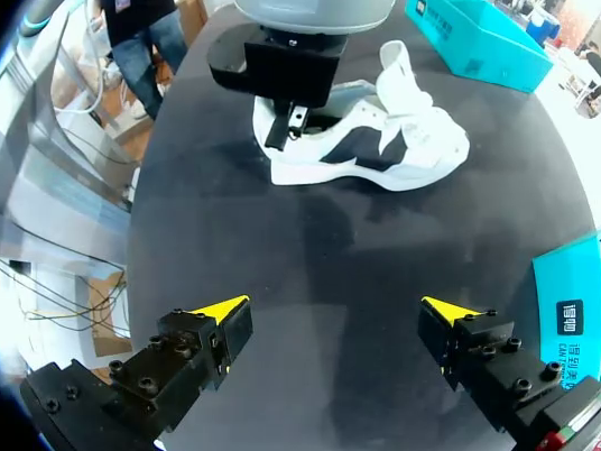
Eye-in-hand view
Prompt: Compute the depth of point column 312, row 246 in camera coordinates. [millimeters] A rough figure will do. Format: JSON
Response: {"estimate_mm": 286}

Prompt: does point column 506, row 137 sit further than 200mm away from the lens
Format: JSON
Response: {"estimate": true}

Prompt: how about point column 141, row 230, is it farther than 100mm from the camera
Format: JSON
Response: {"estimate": true}

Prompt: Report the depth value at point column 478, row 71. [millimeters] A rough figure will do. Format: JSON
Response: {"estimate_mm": 322}

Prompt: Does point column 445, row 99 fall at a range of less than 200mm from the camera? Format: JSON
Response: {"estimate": false}

